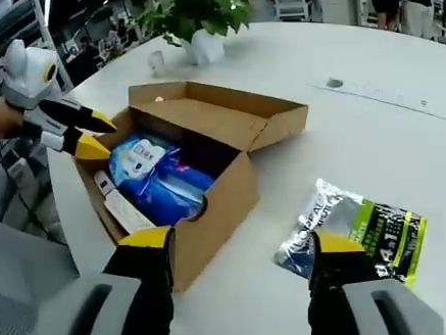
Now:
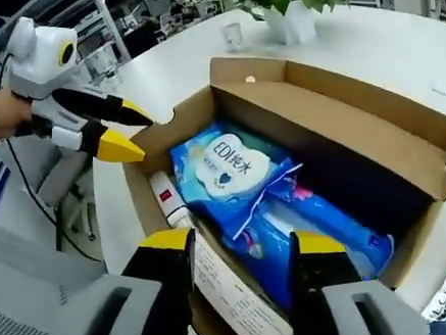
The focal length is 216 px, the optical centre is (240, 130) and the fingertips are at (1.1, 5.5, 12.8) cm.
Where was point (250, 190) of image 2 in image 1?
[151, 169]
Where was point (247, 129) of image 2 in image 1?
[154, 134]
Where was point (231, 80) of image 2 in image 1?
[144, 101]
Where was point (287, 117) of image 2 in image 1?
[172, 122]
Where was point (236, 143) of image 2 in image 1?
[147, 144]
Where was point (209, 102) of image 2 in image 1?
[129, 119]
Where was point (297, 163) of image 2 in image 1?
[176, 148]
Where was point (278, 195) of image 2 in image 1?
[164, 168]
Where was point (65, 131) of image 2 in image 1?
[51, 135]
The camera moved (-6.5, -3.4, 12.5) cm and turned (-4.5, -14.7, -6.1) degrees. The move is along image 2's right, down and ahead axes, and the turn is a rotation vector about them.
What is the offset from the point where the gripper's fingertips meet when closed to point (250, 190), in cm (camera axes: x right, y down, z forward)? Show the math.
Match in image 1: (151, 169)
Lens distortion: small
With the camera's turn undone = (151, 169) rotated by (4.5, 14.7, 6.1) degrees = (209, 144)
Parallax in y = 144 - 190 = -46 px
Pixels from centre = 144 - 130 = 14 px
Depth = (focal length * move down - pixels from centre * move ahead) / parallax = (216 * (-3.4) - 14 * 12.5) / (-46) = (-734.4 - 175) / (-46) = -909.4 / (-46) = 19.8 cm
Right of the camera ≈ 0.9 cm
Down from the camera ≈ 5.7 cm
Offset = (right, down, depth) - fingertips = (0.9, 5.7, 19.8) - (1.1, 5.5, 12.8) = (-0.2, 0.2, 7.0) cm
If I closed now, would that point be between the fingertips? no
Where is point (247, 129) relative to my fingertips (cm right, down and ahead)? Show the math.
Match in image 1: (154, 134)
Lens distortion: too large to triangulate
Depth by eye ≈ 27.3 cm
Right of the camera = (x - centre x) * depth / focal length = (247 - 240) * 27.3 / 216 = 0.9 cm
Down from the camera = (y - centre y) * depth / focal length = (129 - 130) * 27.3 / 216 = -0.1 cm
Offset = (right, down, depth) - fingertips = (0.9, -0.1, 27.3) - (1.1, 5.5, 12.8) = (-0.2, -5.6, 14.5) cm
If I closed now, would that point be between the fingertips? no
